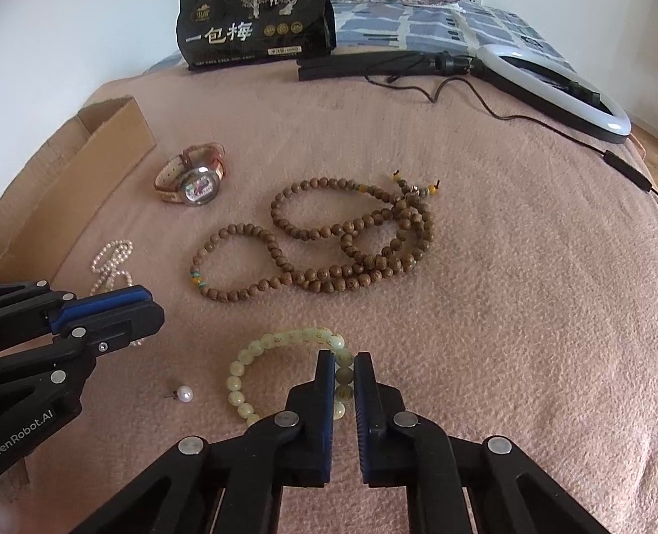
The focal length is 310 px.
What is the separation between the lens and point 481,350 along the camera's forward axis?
0.138 m

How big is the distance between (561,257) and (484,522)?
177mm

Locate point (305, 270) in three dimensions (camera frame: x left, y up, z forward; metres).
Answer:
(0.013, -0.002, 0.172)

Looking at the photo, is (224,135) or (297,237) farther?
(224,135)

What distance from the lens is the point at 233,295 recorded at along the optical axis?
0.164 metres

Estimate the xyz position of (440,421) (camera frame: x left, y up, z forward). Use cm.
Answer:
(-5.1, -7.1, 12.2)

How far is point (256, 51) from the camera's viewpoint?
1.137 ft

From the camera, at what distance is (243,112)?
286mm

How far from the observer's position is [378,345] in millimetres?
146

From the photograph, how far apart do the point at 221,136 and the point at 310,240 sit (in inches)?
6.46

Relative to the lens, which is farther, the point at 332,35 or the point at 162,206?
the point at 332,35

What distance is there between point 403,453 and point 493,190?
0.635 feet

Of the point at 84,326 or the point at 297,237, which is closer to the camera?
the point at 84,326

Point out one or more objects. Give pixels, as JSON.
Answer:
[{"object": "pale green bead bracelet", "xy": [255, 351]}]

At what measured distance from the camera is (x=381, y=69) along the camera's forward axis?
30.0 cm

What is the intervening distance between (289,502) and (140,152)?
0.327 meters

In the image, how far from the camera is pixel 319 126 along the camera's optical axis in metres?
0.254

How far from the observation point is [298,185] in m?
0.204
